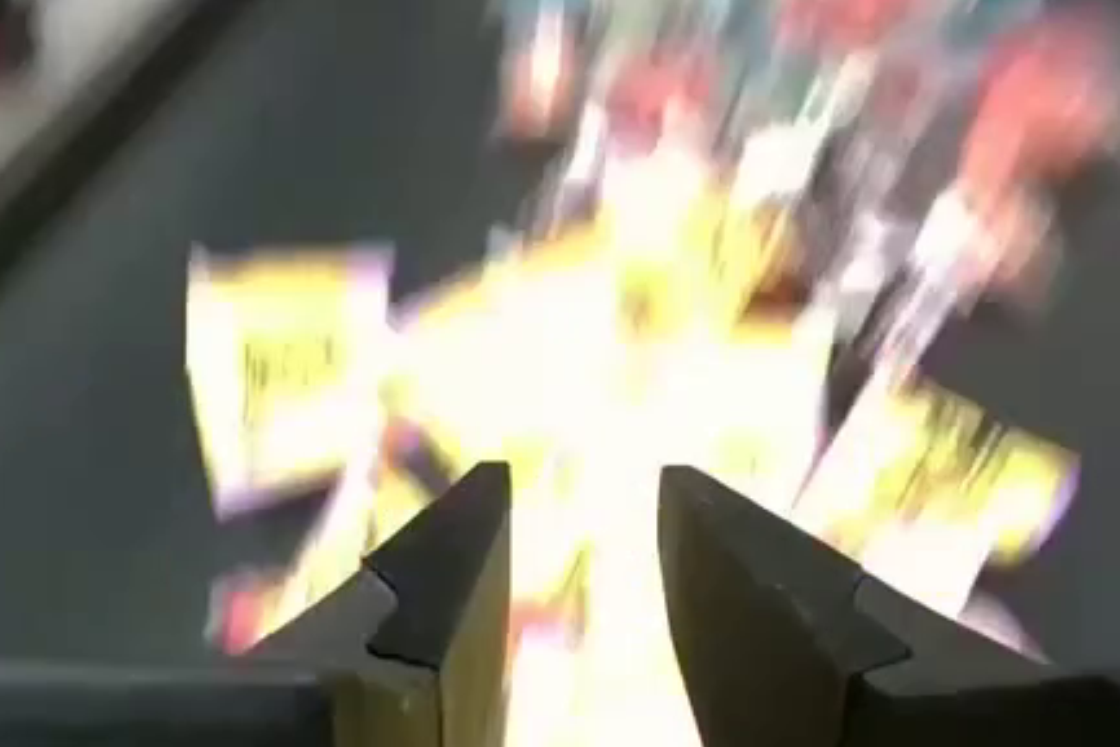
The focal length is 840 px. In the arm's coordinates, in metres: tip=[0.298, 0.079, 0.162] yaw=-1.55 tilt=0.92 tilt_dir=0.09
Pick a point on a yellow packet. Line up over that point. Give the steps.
Yellow packet: pixel (285, 311)
Going straight down, the gripper lands at: (593, 710)
Gap right in the picture ~ -0.100 m
Gap up in the picture ~ 0.128 m
Picture right, in the arm's axes = (cos(yaw), sin(yaw)) = (cos(-1.55), sin(-1.55)) = (0.021, -1.000)
Picture up, in the arm's axes = (-sin(yaw), cos(yaw)) = (1.000, 0.021)
Move = gap right * picture right + gap up * picture up = -0.100 * (0.021, -1.000) + 0.128 * (1.000, 0.021) = (0.126, 0.103) m
Goal = tip + move = (0.298, 0.079) + (0.126, 0.103) = (0.424, 0.182) m
Distance to move = sqrt(0.126**2 + 0.103**2) = 0.163 m
Lined up before moving (within 0.02 m)? 0.163 >= 0.02, so no
